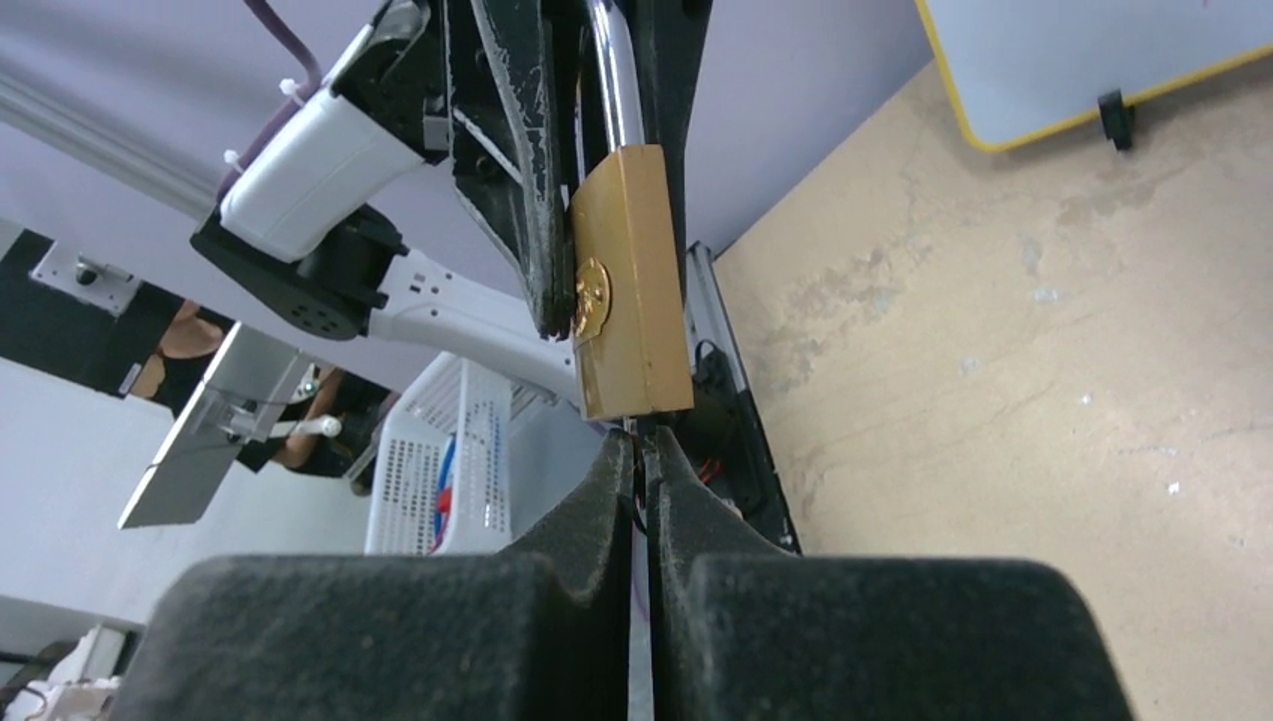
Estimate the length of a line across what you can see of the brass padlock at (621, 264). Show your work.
True span ≈ 5.0 cm
Edge pixels: (608, 155), (639, 415)
Span in pixels = sqrt((639 - 608)^2 + (415 - 155)^2) = 262 px
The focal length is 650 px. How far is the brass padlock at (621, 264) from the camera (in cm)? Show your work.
Depth = focal length * true span / span in pixels = 650 * 5.0 / 262 = 12.4 cm
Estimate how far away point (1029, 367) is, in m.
0.438
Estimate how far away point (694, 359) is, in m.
0.724
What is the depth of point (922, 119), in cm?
62.6
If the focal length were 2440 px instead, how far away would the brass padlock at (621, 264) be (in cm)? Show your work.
Depth = focal length * true span / span in pixels = 2440 * 5.0 / 262 = 46.6 cm
